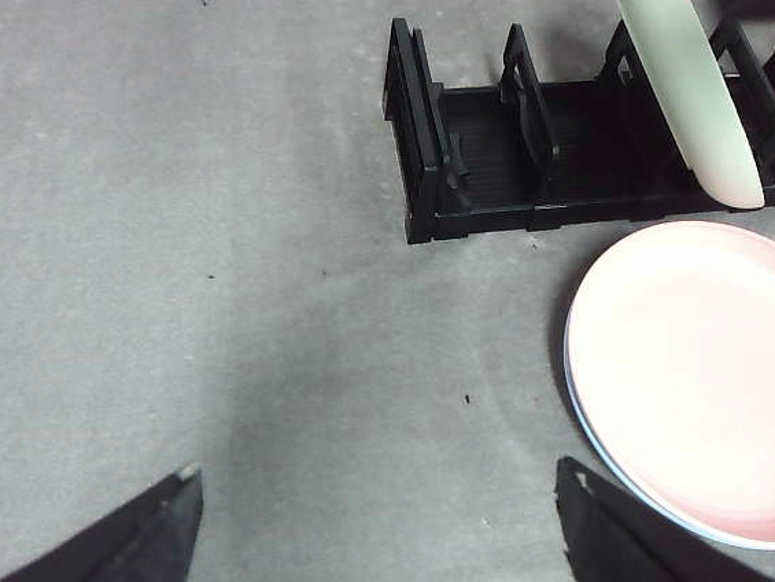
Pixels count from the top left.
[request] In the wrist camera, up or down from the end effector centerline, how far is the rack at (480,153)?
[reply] A correction of 34 millimeters up.
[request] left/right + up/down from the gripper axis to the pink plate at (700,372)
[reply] Shift 199 millimeters right and 91 millimeters down.
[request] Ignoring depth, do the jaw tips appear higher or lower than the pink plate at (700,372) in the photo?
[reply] The jaw tips are lower in the photo.
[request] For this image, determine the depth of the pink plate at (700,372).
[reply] Roughly 392 millimeters.
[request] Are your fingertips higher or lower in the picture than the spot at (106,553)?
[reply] The fingertips are higher in the picture.
